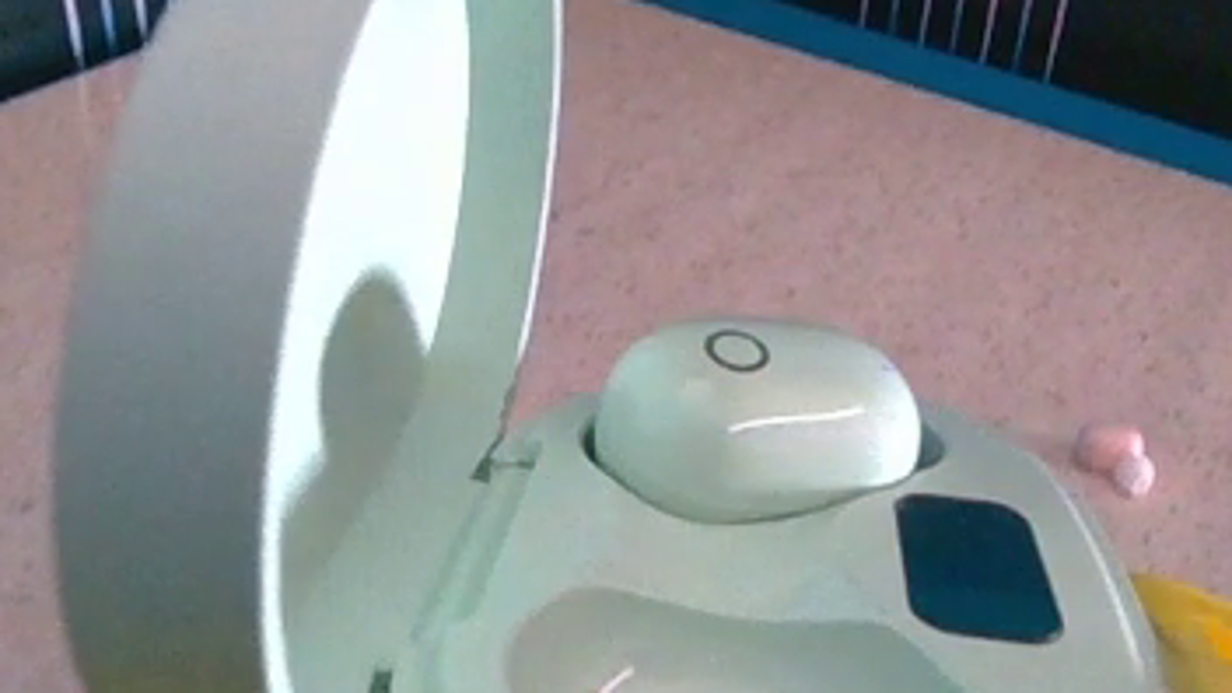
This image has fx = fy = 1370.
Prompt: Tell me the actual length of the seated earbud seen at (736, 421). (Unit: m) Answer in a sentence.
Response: That's around 0.021 m.

